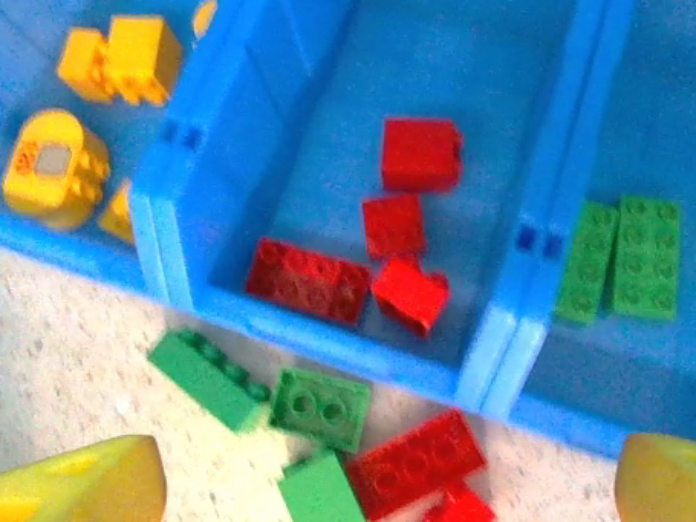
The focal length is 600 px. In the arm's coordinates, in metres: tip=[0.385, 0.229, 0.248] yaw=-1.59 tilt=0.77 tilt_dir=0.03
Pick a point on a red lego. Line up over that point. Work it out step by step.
Red lego: at (430, 458)
Where the gripper would land: (411, 443)
Error right in the image ≈ 0.009 m
Error up in the image ≈ -0.007 m
Image right, in the arm's axes = (cos(yaw), sin(yaw)) = (cos(-1.59), sin(-1.59)) = (-0.019, -1.000)
Image up, in the arm's axes = (-sin(yaw), cos(yaw)) = (1.000, -0.019)
Move = error right × image right + error up × image up = 0.009 × (-0.019, -1.000) + (-0.007) × (1.000, -0.019) = (-0.007, -0.009) m
Target = tip + move = (0.385, 0.229) + (-0.007, -0.009) = (0.378, 0.220) m
Distance to move = √((-0.007)² + (-0.009)²) = 0.011 m
Lined up to begin with (within 0.02 m)? 0.011 < 0.02, so yes
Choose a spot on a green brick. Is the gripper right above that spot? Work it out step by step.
Green brick: at (182, 355)
Where the gripper would land: (411, 443)
Error right in the image ≈ -0.115 m
Error up in the image ≈ 0.044 m
Image right, in the arm's axes = (cos(yaw), sin(yaw)) = (cos(-1.59), sin(-1.59)) = (-0.019, -1.000)
Image up, in the arm's axes = (-sin(yaw), cos(yaw)) = (1.000, -0.019)
Move = error right × image right + error up × image up = -0.115 × (-0.019, -1.000) + 0.044 × (1.000, -0.019) = (0.046, 0.114) m
Target = tip + move = (0.385, 0.229) + (0.046, 0.114) = (0.431, 0.343) m
Distance to move = √(0.046² + 0.114²) = 0.123 m
Lined up (within 0.02 m)? 0.123 ≥ 0.02, so no
